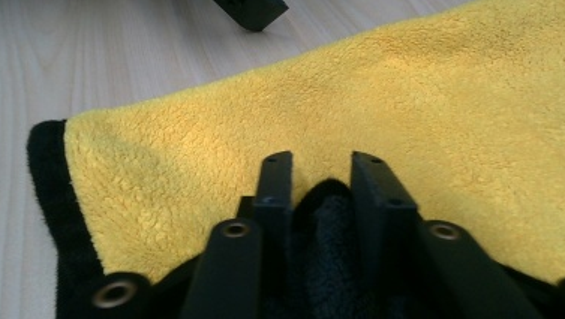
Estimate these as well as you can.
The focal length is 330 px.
[request] Distance of point <6, 54> from the lens, in mm? A rough figure will do.
[reply] 167 mm
[request] Distance of point <307, 192> from the lens, in mm? A rough figure will do.
[reply] 99 mm
[request] Distance of the towel at <435, 93> from the lens, in mm? A rough figure will do.
[reply] 135 mm
